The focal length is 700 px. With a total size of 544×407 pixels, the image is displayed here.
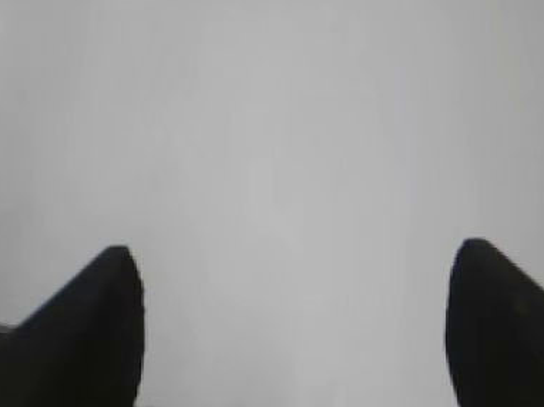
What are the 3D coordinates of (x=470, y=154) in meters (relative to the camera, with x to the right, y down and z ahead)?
(0.112, -0.028, 0.389)

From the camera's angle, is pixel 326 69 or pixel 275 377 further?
pixel 326 69

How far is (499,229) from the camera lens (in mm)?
369

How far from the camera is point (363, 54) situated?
0.418 meters

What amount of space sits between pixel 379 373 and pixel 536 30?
0.765ft

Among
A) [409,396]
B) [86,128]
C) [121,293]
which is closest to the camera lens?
[121,293]

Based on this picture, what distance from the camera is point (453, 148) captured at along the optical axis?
390mm

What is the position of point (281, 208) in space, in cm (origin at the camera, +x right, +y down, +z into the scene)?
(0.5, 0.3, 37.9)

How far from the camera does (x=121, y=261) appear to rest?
11.1 cm

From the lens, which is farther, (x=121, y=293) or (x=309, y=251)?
(x=309, y=251)

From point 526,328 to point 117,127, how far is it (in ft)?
1.124

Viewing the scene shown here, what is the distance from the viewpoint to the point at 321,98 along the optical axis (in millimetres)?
407

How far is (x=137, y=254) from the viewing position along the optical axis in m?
0.372

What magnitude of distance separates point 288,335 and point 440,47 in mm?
198

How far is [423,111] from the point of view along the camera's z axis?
401 mm

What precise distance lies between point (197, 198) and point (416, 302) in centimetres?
12.9

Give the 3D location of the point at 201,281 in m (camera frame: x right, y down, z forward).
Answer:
(-0.036, 0.040, 0.365)

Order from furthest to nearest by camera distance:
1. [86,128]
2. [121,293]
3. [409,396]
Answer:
[86,128] > [409,396] > [121,293]

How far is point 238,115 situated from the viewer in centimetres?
40.4

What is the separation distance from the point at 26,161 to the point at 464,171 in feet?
0.801

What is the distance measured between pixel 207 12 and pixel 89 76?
0.083 m

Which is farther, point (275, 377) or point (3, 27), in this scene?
point (3, 27)

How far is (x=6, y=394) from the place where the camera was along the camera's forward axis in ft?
0.259
